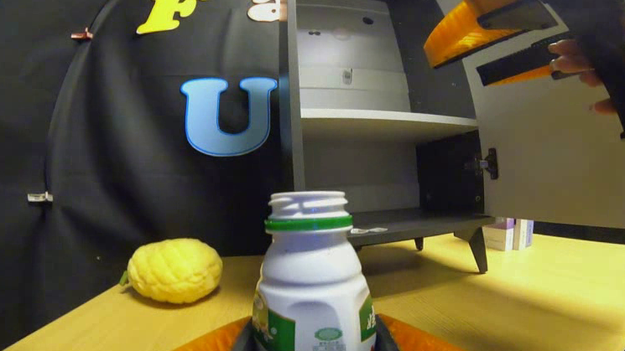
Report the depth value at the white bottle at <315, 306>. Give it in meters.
0.094

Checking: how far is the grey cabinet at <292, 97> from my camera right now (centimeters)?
37.2

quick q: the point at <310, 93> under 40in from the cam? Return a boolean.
true

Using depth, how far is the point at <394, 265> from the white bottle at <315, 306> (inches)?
21.7

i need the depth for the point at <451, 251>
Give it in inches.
24.1

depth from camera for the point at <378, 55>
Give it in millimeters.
695

